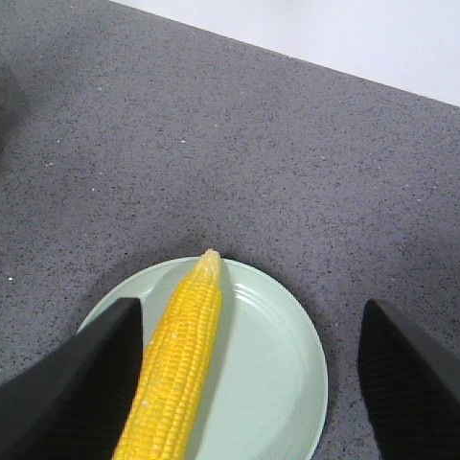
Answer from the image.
Move the end effector until it points at the green plate @ (x=264, y=402) — how far in each direction, sideways and vertical? Use a full sentence.
For the TCP to aim directly at the green plate @ (x=264, y=402), the required in-plane correction is 0.010 m to the right and 0.177 m down.
How far must I push the gripper forward so the fingertips line up with the green plate @ (x=264, y=402)? Use a full sentence.
Projected onto the approach axis, the distance from the fingertips to the green plate @ (x=264, y=402) comes to 0.169 m.
How far should I advance the hand so its fingertips are level with the cob? Use a full sentence.
To be level with the cob, the gripper must still advance 0.172 m.
Is the cob sitting left or right of the fingertips? Use a full sentence.
For alignment with the cob, the direction of travel is left.
